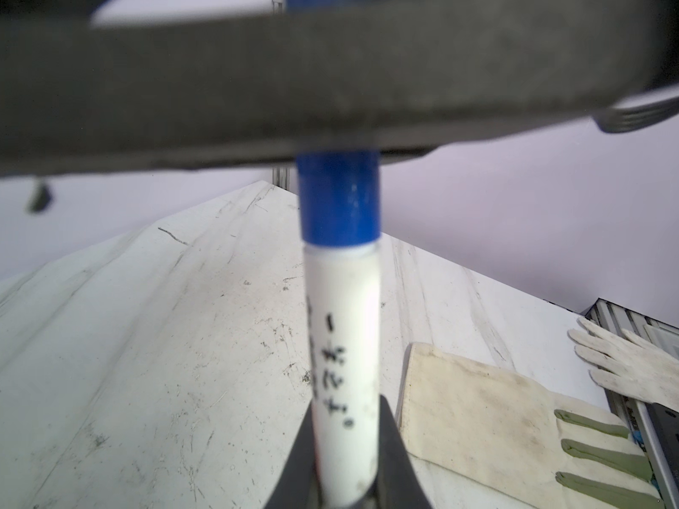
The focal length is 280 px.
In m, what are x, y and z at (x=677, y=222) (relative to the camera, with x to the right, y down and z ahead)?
(0.529, -0.046, 0.423)

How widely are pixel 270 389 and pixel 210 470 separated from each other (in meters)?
0.079

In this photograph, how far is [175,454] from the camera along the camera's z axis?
0.825 ft

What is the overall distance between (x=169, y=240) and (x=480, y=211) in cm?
55.1

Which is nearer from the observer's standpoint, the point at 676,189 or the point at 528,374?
the point at 528,374

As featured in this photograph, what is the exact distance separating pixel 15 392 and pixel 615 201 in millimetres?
786

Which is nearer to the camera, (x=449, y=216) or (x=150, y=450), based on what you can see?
(x=150, y=450)

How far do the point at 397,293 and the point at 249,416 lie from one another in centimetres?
26.0

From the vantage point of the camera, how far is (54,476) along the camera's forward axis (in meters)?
0.230

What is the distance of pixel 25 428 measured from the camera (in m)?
0.251

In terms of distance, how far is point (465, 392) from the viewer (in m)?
0.325

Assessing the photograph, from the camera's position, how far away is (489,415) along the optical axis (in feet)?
1.008

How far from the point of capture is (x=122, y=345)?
1.050 feet

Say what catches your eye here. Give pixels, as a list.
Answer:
- white-barrelled pen (343,335)

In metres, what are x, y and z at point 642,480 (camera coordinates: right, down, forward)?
(0.300, 0.209, 0.273)

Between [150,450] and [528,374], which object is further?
[528,374]

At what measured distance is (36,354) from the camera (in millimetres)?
300

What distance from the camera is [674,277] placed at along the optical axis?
45.3 cm
